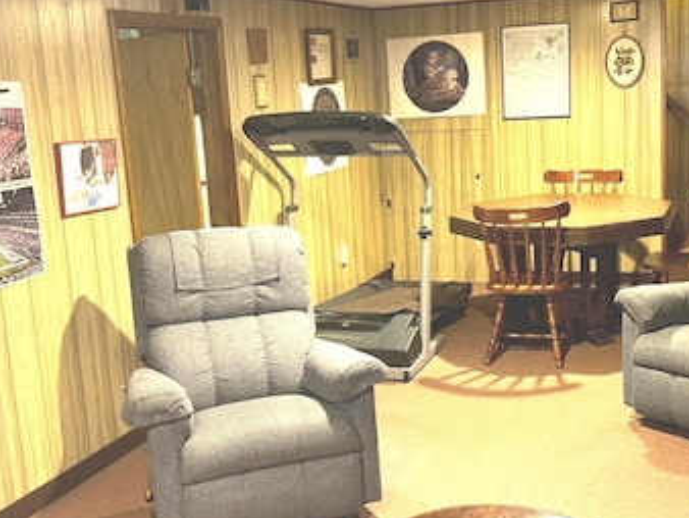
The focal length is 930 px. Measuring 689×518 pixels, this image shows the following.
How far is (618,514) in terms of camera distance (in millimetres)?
3399

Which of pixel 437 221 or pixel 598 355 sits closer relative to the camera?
pixel 598 355

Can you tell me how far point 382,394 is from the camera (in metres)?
4.96

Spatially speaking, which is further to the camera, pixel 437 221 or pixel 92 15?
pixel 437 221

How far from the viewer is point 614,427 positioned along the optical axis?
4.24 meters

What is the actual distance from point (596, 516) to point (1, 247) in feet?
8.16

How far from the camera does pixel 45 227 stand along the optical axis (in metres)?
3.93

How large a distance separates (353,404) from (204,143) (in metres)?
2.37

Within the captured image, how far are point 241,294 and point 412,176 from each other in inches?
142

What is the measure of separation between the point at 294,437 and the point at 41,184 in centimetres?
152

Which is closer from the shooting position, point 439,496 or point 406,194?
point 439,496

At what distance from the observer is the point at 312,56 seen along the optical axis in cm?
618

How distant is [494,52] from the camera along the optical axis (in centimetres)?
684

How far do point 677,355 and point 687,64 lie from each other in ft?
14.3

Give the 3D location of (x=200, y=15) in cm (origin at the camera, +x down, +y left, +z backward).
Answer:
(-129, 76, -499)

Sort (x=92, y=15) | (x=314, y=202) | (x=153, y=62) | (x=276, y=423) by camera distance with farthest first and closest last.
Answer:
1. (x=314, y=202)
2. (x=153, y=62)
3. (x=92, y=15)
4. (x=276, y=423)

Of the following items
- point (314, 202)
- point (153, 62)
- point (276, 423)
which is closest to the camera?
point (276, 423)

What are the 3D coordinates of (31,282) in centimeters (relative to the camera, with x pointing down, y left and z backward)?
(9, 126, -385)

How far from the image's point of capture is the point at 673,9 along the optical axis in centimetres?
761

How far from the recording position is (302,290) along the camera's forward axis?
397 cm

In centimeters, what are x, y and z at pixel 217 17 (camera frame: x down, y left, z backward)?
(-132, 69, -515)

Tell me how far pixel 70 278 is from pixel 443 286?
115 inches

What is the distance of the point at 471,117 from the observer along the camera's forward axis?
7004 mm
